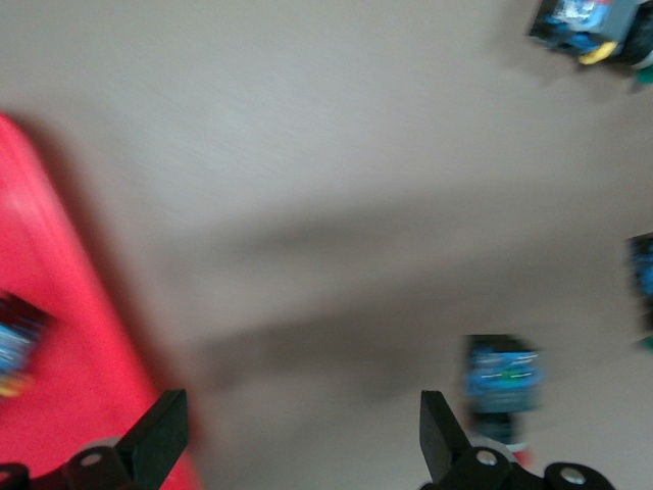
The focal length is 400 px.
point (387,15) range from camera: 21.5 centimetres
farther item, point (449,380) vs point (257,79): point (449,380)
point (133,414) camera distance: 23.5 centimetres
